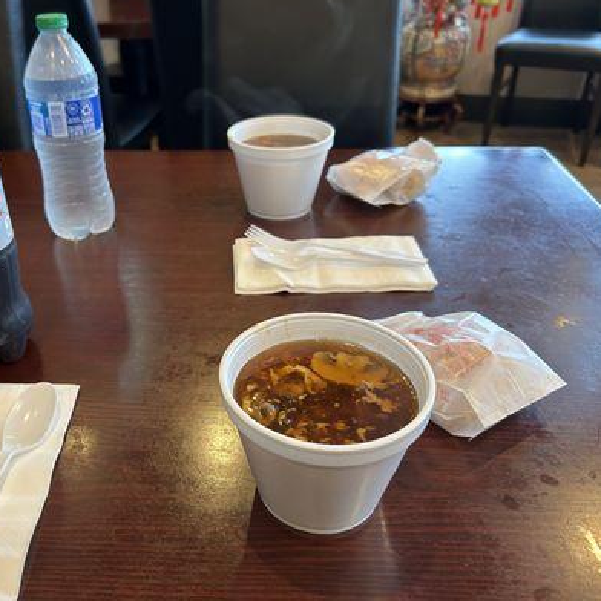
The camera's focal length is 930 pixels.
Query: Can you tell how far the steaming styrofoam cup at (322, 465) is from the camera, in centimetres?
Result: 49.4
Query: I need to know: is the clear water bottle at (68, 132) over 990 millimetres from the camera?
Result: No
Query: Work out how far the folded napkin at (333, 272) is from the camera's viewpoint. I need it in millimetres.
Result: 754
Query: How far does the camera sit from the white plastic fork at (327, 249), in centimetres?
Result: 77.0
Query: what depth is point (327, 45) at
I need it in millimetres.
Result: 1096
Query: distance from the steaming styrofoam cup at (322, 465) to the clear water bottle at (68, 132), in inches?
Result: 16.0
